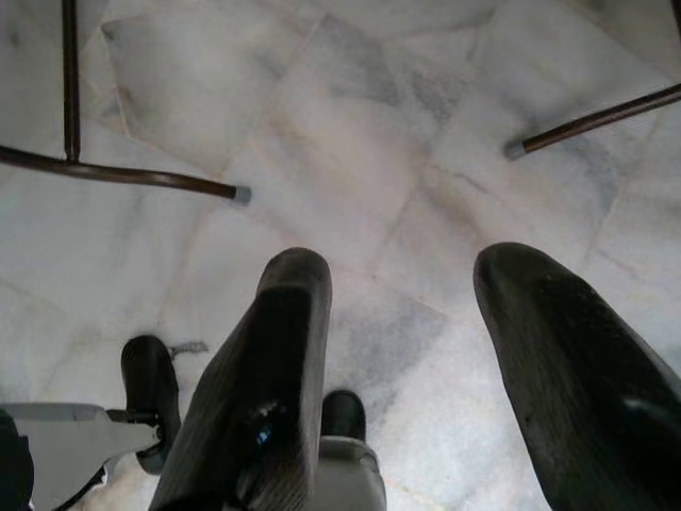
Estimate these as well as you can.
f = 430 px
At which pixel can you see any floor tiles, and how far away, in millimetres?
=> (351,138), 682mm
